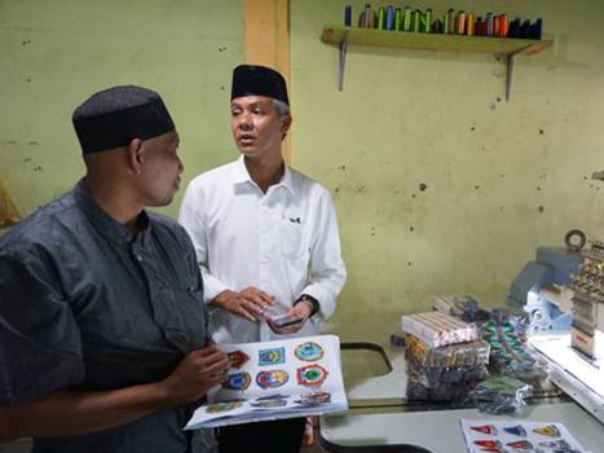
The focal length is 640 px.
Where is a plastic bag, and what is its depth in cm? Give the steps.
Pixel: (499, 395)
Endpoints: (470, 397), (530, 391)
Size in pixels = sqrt((530 - 470)**2 + (397 - 391)**2) = 60 px
Actual size ~ 18.7 cm
Distance = focal length * actual size / size in pixels = 640 * 18.7 / 60 = 199.5 cm
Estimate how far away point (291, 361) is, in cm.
187.7
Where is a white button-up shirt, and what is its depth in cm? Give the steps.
Pixel: (263, 243)
Endpoints: (202, 174), (326, 317)
Size in pixels = sqrt((326 - 202)**2 + (317 - 174)**2) = 189 px
Actual size ~ 70.2 cm
Distance = focal length * actual size / size in pixels = 640 * 70.2 / 189 = 237.7 cm
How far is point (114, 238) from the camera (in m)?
1.568
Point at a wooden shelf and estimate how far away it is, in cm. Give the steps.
Pixel: (432, 40)
Endpoints: (321, 35), (549, 45)
Size in pixels = sqrt((549 - 321)**2 + (45 - 35)**2) = 228 px
Actual size ~ 111.0 cm
Distance = focal length * actual size / size in pixels = 640 * 111.0 / 228 = 311.6 cm
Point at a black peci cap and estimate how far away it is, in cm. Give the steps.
Pixel: (120, 118)
Endpoints: (74, 127), (166, 109)
Size in pixels = sqrt((166 - 74)**2 + (127 - 109)**2) = 94 px
Actual size ~ 22.4 cm
Distance = focal length * actual size / size in pixels = 640 * 22.4 / 94 = 152.5 cm
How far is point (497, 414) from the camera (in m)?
1.954
